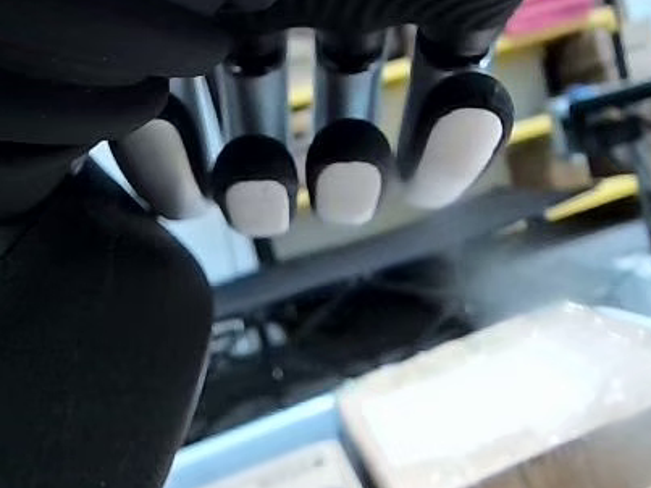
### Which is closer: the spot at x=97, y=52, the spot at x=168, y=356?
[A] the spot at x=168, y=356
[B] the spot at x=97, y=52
[B] the spot at x=97, y=52

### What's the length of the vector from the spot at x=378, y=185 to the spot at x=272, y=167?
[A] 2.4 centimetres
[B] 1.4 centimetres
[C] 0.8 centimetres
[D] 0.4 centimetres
[A] 2.4 centimetres

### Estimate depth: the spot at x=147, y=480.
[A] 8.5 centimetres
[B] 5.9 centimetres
[A] 8.5 centimetres

